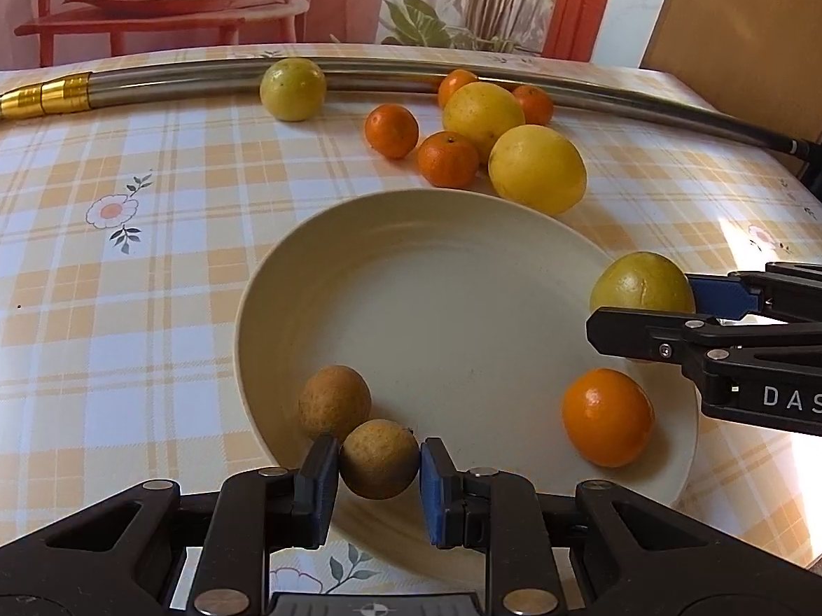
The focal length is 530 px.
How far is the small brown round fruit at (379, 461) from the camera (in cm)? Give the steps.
Real span ≈ 2.1 cm
Endpoints: (379, 419), (379, 500)
Span in pixels = 500 - 419 = 81 px
Distance = focal length * real span / span in pixels = 530 * 2.1 / 81 = 13.7 cm
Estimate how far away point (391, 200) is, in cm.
24.2
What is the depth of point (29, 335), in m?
0.195
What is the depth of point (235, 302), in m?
0.225
